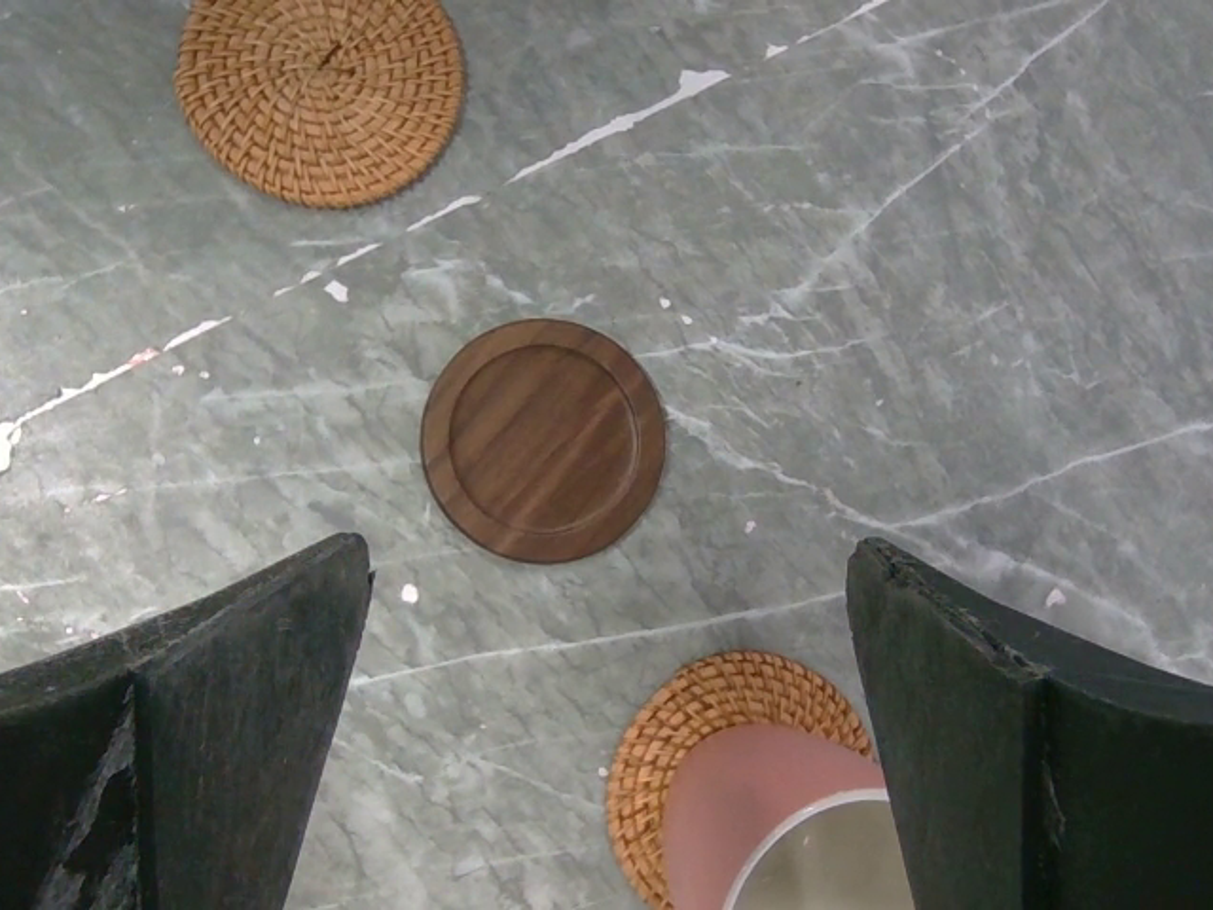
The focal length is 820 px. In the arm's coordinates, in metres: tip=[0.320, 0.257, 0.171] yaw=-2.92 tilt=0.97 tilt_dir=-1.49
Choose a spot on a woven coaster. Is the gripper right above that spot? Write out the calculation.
Woven coaster: pixel (319, 80)
Going straight down, the gripper lands at: (542, 537)
Error right in the picture ≈ -0.083 m
Error up in the picture ≈ 0.164 m
Picture right, in the arm's axes = (cos(yaw), sin(yaw)) = (cos(-2.92), sin(-2.92)) = (-0.976, -0.220)
Picture up, in the arm's axes = (-sin(yaw), cos(yaw)) = (0.220, -0.976)
Move = error right × picture right + error up × picture up = -0.083 × (-0.976, -0.220) + 0.164 × (0.220, -0.976) = (0.117, -0.142) m
Goal = tip + move = (0.320, 0.257) + (0.117, -0.142) = (0.437, 0.115) m
Length of the move = √(0.117² + (-0.142)²) = 0.184 m
Lined up (within 0.02 m)? 0.184 ≥ 0.02, so no
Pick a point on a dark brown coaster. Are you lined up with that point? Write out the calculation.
Dark brown coaster: pixel (543, 416)
Going straight down, the gripper lands at: (542, 537)
Error right in the picture ≈ 0.000 m
Error up in the picture ≈ 0.044 m
Picture right, in the arm's axes = (cos(yaw), sin(yaw)) = (cos(-2.92), sin(-2.92)) = (-0.976, -0.220)
Picture up, in the arm's axes = (-sin(yaw), cos(yaw)) = (0.220, -0.976)
Move = error right × picture right + error up × picture up = 0.000 × (-0.976, -0.220) + 0.044 × (0.220, -0.976) = (0.010, -0.043) m
Goal = tip + move = (0.320, 0.257) + (0.010, -0.043) = (0.330, 0.214) m
Length of the move = √(0.010² + (-0.043)²) = 0.044 m
Lined up (within 0.02 m)? 0.044 ≥ 0.02, so no
